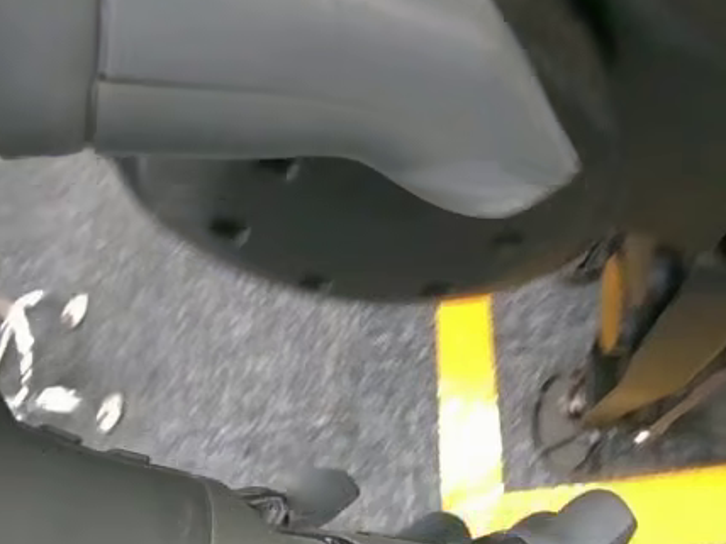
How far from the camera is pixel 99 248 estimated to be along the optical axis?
1.126m

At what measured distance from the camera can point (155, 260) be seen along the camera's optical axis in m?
1.049

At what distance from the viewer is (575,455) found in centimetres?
64.1

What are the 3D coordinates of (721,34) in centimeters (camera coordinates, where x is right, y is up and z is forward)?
(8.7, 5.8, 17.4)

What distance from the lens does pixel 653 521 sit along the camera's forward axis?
58.3 cm

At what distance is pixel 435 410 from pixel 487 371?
0.222 feet

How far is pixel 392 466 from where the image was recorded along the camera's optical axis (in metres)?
0.734

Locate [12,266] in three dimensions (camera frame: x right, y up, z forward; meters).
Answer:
(-0.557, 0.005, 1.230)

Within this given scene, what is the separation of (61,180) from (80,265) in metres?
0.187

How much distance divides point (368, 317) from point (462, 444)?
18.9 centimetres

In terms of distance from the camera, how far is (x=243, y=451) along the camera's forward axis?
0.844 meters

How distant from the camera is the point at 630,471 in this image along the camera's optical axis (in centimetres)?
60.8

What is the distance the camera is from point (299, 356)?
855 mm

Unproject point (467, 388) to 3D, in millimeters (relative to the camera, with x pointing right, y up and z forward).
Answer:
(106, -118, 721)

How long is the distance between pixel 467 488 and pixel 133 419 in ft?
1.577

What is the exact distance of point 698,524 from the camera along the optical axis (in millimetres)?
562

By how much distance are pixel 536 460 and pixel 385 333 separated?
227 mm
